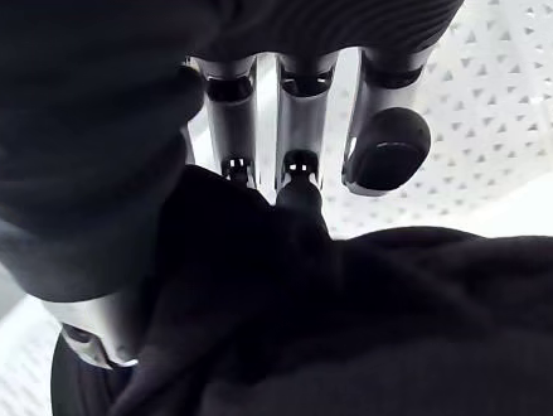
Give the depth of the surface at (14, 86) relative to the camera.
Options: 15.0cm | 4.2cm | 8.0cm
Answer:
4.2cm
Based on this photo, what's the distance between the surface at (428, 324) and the surface at (121, 361)?
Options: 13.9cm | 6.4cm
Answer:
6.4cm
How far are the surface at (498, 397) and the surface at (14, 86) from each other?
Options: 7.9cm | 16.2cm
Answer:
7.9cm
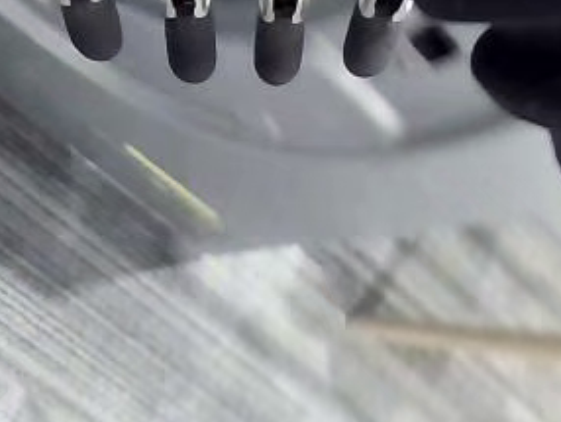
Give the depth of the surface at (0, 73) relative to the camera.
Options: 9.0cm | 52.7cm | 29.2cm | 16.2cm
Answer:
52.7cm
Based on this photo, what's the distance between the surface at (8, 181) and the surface at (102, 305)?
Options: 5.1cm | 8.5cm | 14.1cm | 23.4cm
Answer:
14.1cm
How far are the surface at (108, 305) and the surface at (344, 307) from each other?
Options: 24.8cm | 11.0cm | 37.3cm | 16.5cm
Answer:
24.8cm
